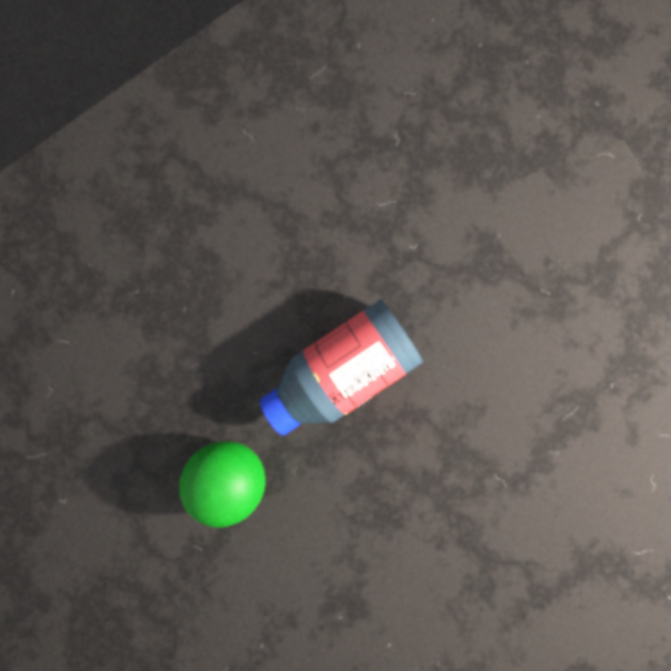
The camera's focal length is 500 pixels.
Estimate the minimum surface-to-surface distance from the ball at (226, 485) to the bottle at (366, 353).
26 millimeters.
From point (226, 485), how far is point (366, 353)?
124 millimeters.
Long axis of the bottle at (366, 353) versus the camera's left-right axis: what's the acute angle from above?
34 degrees.
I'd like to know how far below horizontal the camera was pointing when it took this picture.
85 degrees.
